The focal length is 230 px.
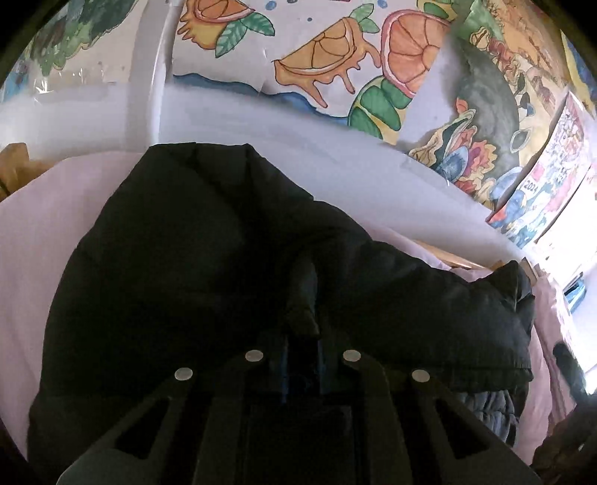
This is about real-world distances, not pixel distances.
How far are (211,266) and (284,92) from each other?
0.170 m

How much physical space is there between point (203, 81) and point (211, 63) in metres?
0.021

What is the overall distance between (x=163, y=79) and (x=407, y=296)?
283 millimetres

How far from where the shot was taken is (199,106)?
18.0 cm

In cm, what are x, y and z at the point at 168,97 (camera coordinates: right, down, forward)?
(-13.5, -15.5, 16.3)

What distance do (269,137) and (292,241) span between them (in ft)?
0.465

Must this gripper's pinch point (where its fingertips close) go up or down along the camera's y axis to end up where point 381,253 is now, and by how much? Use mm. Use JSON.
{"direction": "up", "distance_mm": 33}

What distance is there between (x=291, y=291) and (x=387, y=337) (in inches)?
2.45

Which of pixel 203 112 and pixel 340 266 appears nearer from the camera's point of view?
pixel 340 266

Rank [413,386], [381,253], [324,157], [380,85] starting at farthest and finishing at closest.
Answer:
[324,157]
[380,85]
[381,253]
[413,386]

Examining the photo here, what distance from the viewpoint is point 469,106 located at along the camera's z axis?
182 millimetres

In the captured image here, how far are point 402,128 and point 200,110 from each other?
0.219m

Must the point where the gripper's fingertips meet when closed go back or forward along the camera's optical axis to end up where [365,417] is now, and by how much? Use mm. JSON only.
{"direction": "back", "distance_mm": 82}

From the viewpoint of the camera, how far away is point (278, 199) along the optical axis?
0.147 metres

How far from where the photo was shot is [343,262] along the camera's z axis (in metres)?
0.135

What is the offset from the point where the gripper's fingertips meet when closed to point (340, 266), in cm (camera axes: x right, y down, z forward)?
(2.3, -2.5, 0.3)

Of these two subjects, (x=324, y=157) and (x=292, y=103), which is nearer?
(x=292, y=103)

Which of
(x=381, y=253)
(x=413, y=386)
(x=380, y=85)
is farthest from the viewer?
(x=380, y=85)

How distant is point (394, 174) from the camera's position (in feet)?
0.869

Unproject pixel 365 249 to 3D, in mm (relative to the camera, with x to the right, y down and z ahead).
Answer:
(42, -1, 147)

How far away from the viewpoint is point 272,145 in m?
0.225

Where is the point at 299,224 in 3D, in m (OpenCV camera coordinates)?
(-0.002, -0.016, 0.143)

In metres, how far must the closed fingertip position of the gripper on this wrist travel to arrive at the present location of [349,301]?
0.029

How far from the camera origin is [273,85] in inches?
6.70

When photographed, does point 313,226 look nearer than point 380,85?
Yes

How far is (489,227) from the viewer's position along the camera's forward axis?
0.346 m

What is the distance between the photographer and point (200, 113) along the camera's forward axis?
0.186 metres
